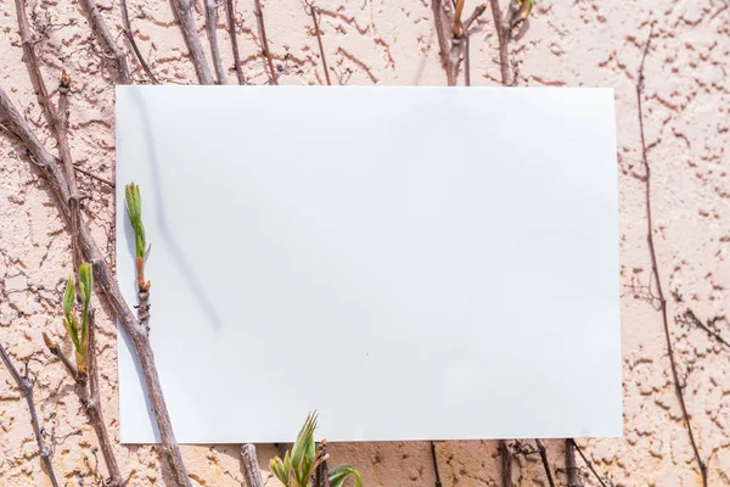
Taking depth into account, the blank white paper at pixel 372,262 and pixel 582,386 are 0.143 meters apart.
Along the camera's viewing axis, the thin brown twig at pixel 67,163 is 0.565 meters out.
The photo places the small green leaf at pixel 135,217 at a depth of 0.552 meters.
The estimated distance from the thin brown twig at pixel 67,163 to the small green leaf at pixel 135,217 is 0.056 meters.
